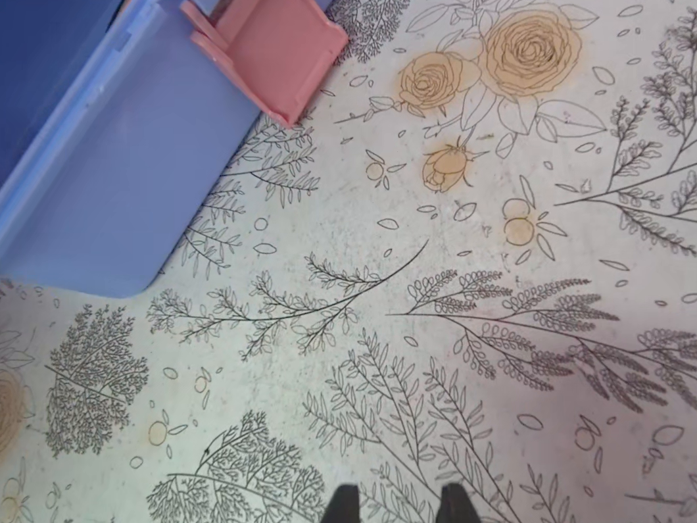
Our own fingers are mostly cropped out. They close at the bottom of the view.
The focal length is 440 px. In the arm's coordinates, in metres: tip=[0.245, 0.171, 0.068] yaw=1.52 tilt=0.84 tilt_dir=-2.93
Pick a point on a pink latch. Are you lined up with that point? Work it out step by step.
Pink latch: at (267, 35)
Spot straight below the gripper: (444, 480)
Offset right in the picture ≈ -0.057 m
Offset up in the picture ≈ 0.155 m
Picture right, in the arm's axes = (cos(yaw), sin(yaw)) = (cos(1.52), sin(1.52)) = (0.051, 0.999)
Picture up, in the arm's axes = (-sin(yaw), cos(yaw)) = (-0.999, 0.051)
Move = offset right × picture right + offset up × picture up = -0.057 × (0.051, 0.999) + 0.155 × (-0.999, 0.051) = (-0.158, -0.049) m
Goal = tip + move = (0.245, 0.171) + (-0.158, -0.049) = (0.087, 0.122) m
Length of the move = √((-0.158)² + (-0.049)²) = 0.165 m
Lined up (within 0.02 m)? 0.165 ≥ 0.02, so no
